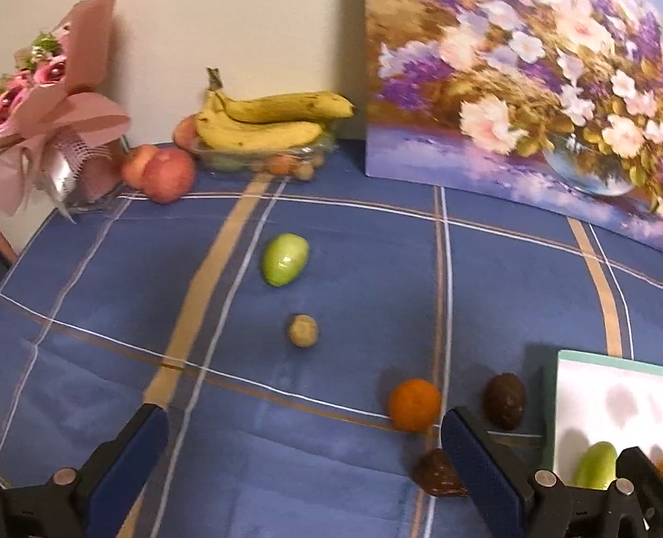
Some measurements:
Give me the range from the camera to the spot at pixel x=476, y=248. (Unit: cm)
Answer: 33 cm.
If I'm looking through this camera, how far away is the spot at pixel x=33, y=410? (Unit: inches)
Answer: 8 in.
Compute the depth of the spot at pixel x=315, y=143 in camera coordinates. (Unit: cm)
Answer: 38 cm.
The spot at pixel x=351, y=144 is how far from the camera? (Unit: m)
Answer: 0.47 m.
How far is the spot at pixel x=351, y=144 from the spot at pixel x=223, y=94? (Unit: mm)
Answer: 198 mm.
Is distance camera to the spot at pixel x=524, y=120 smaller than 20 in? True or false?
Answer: True.
